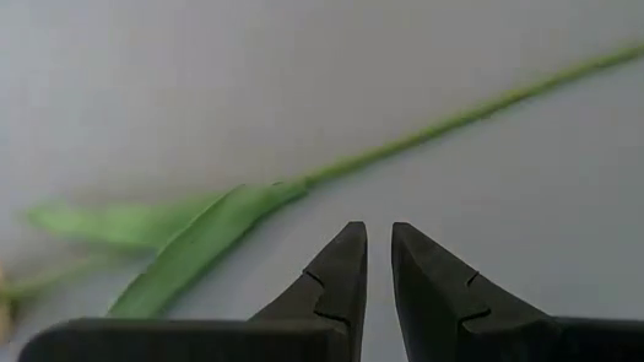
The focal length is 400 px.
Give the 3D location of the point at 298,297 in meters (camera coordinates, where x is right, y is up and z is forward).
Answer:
(-0.004, -0.019, 0.065)

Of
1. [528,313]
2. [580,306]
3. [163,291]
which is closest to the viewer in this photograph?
[528,313]

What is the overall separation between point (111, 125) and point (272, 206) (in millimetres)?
80

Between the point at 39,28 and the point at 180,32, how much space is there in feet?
0.229

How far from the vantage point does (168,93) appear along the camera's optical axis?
0.169 metres

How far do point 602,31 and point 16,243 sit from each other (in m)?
0.244

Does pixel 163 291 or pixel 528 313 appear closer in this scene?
pixel 528 313

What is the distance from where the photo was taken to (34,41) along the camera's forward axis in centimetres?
18.7

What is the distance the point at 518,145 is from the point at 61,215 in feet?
0.587

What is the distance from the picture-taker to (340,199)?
147 mm

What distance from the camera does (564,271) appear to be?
0.128 meters

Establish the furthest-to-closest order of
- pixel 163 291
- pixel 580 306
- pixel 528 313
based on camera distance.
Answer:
1. pixel 163 291
2. pixel 580 306
3. pixel 528 313

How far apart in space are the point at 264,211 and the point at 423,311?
86 millimetres

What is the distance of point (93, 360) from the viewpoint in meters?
0.036

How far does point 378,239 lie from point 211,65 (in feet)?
0.327

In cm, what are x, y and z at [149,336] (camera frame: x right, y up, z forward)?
(-1.5, -1.3, 3.5)

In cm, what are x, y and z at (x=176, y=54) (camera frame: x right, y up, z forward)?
(-6.2, 5.4, 17.2)

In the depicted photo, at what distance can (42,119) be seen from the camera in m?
0.177

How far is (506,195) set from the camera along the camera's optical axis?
5.39 inches

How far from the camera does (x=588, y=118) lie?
5.41 inches

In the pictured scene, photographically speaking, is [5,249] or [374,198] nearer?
[374,198]

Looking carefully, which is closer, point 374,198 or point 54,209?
point 374,198

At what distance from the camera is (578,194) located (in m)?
0.133
